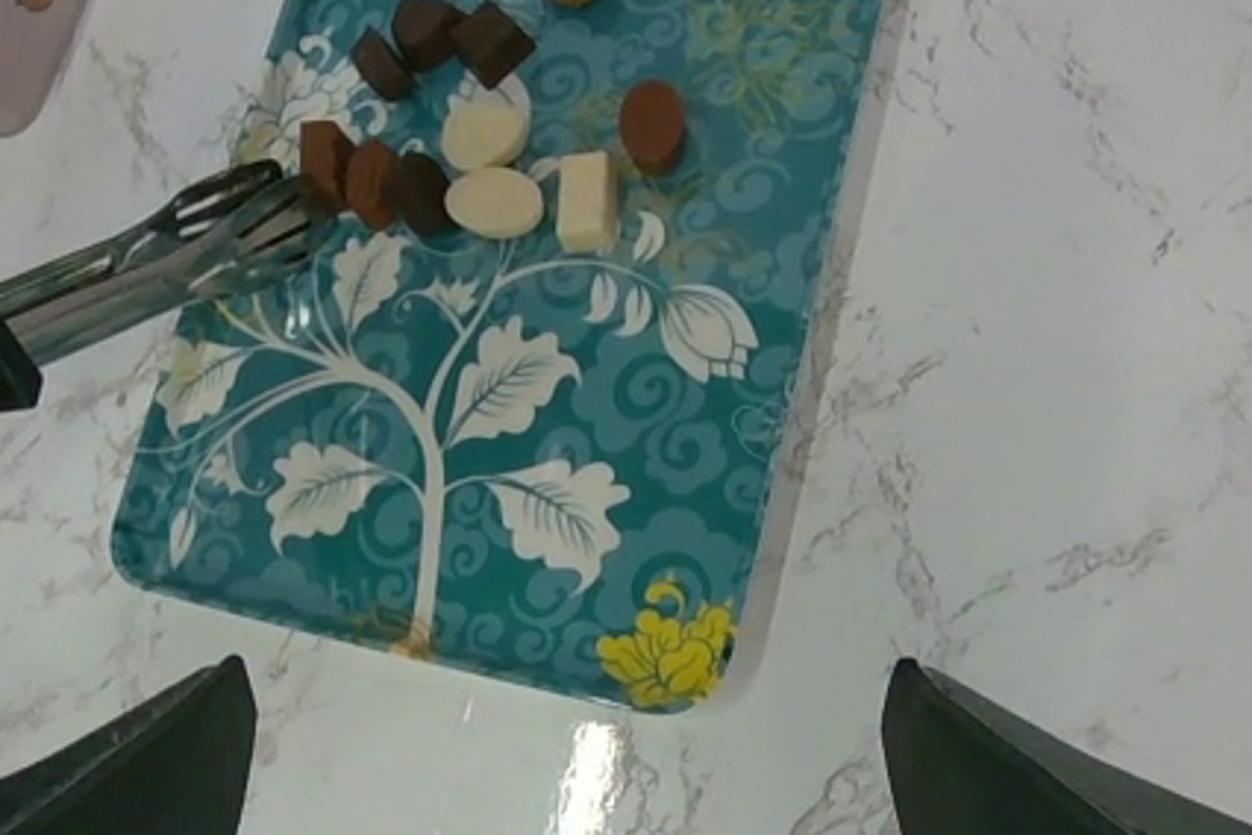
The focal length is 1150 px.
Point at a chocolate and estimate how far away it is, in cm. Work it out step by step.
Pixel: (421, 19)
Opposite edges: (415, 71), (432, 0)
Size in pixels = sqrt((432 - 415)^2 + (71 - 0)^2) = 73 px
Actual size: about 3.0 cm
Distance from the camera = focal length * actual size / size in pixels = 1150 * 3.0 / 73 = 47.3 cm
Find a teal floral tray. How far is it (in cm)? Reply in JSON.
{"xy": [454, 451], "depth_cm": 44.1}
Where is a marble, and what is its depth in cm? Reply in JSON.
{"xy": [1159, 460], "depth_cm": 36.0}
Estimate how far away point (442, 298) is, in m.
0.46
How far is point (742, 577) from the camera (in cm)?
39.1
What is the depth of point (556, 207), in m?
0.45
